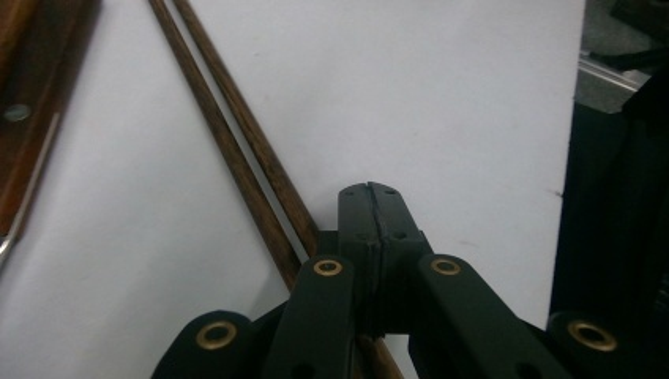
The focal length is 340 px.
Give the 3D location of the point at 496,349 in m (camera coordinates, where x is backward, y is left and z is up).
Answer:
(-0.049, -0.023, -0.023)

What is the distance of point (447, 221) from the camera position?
0.390 feet

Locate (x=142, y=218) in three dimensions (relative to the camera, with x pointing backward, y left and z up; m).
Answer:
(-0.107, 0.060, -0.009)

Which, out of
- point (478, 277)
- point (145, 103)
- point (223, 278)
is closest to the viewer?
point (478, 277)

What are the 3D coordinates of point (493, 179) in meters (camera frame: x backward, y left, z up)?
(-0.128, -0.059, 0.004)

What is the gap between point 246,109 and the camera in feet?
0.415

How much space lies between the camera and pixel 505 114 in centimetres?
14.1

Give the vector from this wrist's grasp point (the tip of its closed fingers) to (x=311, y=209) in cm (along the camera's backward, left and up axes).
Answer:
(-0.1, 1.7, 0.1)

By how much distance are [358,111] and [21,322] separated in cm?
12.2

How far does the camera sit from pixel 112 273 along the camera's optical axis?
100 millimetres

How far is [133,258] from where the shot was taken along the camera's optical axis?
0.102 meters

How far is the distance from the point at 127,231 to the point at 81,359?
36mm

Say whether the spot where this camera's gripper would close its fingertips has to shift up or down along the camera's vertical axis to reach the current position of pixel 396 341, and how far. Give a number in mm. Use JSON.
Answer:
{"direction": "down", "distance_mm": 31}

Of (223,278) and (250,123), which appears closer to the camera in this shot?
(223,278)

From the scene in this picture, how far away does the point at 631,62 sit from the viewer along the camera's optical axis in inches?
37.45

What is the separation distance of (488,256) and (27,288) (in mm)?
140

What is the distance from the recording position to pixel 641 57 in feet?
3.120

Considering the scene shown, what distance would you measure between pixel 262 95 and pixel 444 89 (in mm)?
74

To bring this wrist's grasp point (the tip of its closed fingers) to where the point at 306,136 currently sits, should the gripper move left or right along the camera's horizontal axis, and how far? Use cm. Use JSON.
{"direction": "left", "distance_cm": 2.0}

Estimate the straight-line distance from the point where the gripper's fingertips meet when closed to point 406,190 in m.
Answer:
0.019

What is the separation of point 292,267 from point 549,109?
126 millimetres

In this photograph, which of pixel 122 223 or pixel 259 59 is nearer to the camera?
pixel 122 223

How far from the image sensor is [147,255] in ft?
0.338

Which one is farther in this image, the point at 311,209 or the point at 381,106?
the point at 381,106

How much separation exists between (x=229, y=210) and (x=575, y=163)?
0.228 metres

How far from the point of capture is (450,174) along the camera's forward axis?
4.99 inches

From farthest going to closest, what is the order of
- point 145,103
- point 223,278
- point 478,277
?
point 145,103
point 223,278
point 478,277
